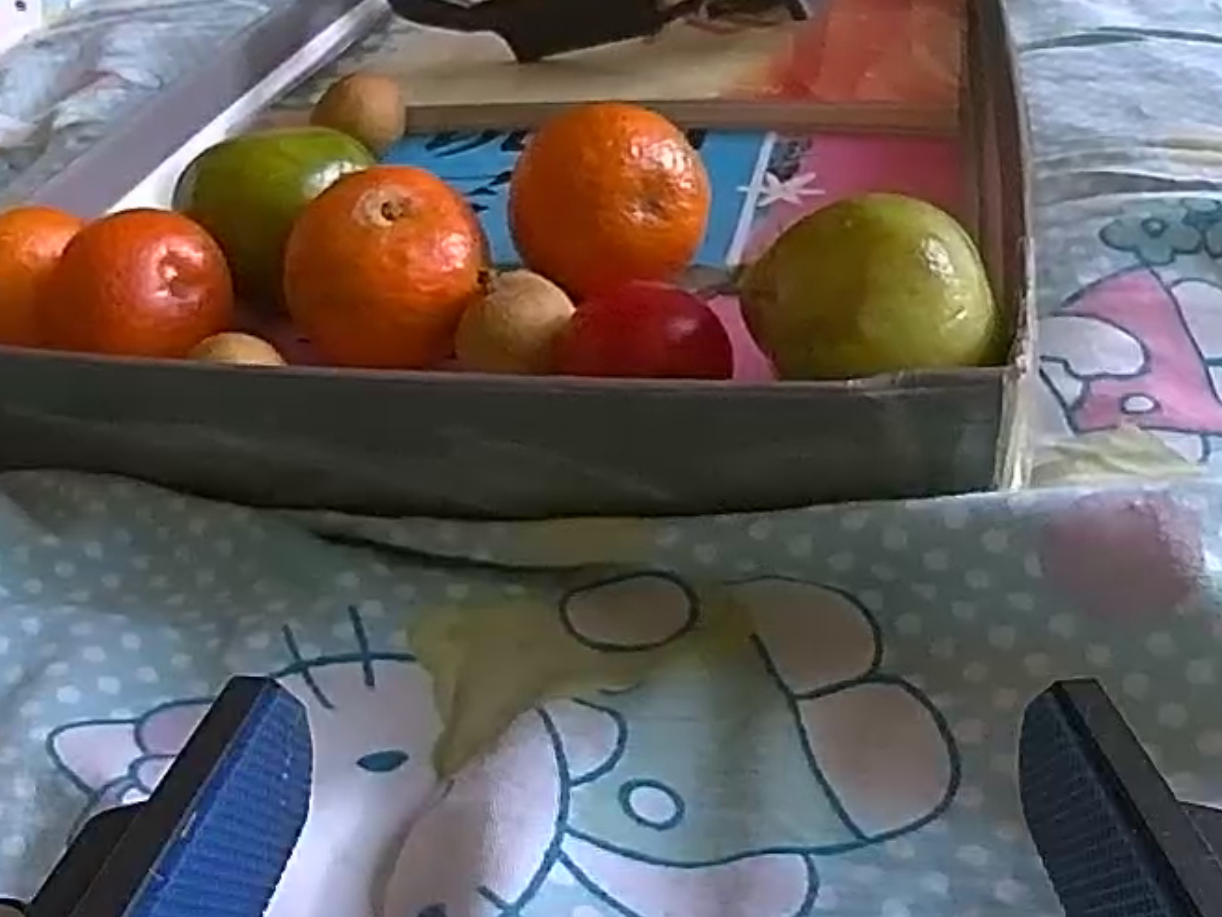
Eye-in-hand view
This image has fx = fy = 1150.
Hey, how wide's the rounder green-yellow fruit at (872, 287)? Answer: 38 millimetres
Is the small red round fruit at (641, 338) or the rounder green-yellow fruit at (872, 287) the nearer one? Answer: the rounder green-yellow fruit
dist the rounder green-yellow fruit at (872, 287) to the small red round fruit at (641, 338)? Answer: 42 millimetres
